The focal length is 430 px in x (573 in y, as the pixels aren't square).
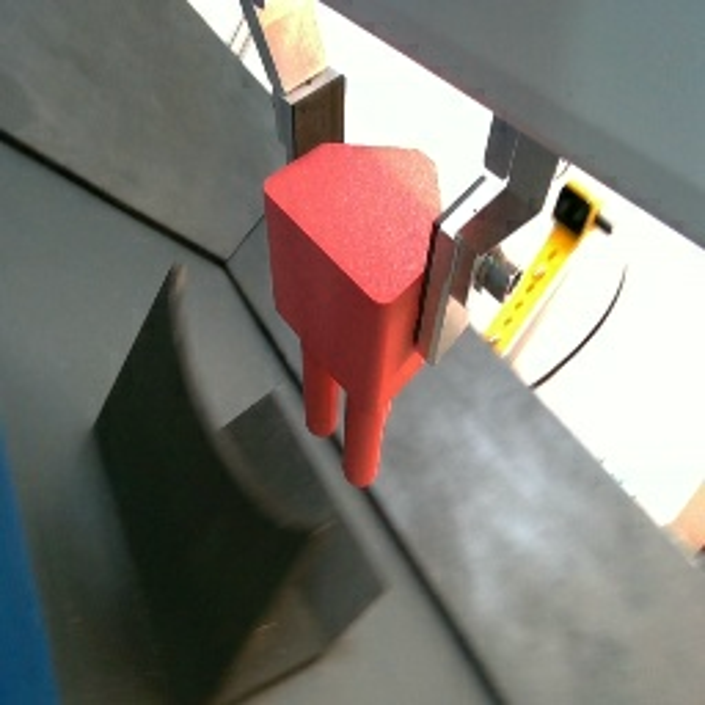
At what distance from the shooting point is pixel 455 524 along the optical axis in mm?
361

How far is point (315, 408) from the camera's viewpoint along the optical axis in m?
0.183

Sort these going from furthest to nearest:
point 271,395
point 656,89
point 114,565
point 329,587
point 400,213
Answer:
1. point 271,395
2. point 329,587
3. point 114,565
4. point 400,213
5. point 656,89

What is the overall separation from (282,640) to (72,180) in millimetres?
364

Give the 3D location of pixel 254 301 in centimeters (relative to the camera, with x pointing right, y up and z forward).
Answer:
(-10.2, 4.6, 49.3)

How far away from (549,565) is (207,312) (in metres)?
0.341

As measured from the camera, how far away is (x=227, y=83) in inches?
20.83

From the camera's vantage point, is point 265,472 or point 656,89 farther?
point 265,472

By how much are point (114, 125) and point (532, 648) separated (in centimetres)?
49.6

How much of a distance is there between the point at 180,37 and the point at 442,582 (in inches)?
19.50

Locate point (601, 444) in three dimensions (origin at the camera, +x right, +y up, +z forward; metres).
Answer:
(0.293, -0.077, 0.487)

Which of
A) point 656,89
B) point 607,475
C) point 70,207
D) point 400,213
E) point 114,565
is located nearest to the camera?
point 656,89

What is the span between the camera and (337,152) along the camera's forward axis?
0.456 feet

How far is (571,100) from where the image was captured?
0.212 feet

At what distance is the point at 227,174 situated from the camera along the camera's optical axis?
20.83 inches

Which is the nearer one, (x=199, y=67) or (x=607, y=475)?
(x=607, y=475)

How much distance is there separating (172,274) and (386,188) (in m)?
0.113

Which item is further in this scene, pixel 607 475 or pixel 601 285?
pixel 601 285

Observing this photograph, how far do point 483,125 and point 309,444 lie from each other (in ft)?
1.508

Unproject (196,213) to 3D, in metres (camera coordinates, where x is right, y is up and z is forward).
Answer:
(-0.168, 0.122, 0.491)

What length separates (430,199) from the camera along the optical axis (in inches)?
5.19

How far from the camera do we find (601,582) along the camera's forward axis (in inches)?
13.48

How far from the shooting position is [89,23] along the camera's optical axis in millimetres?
393
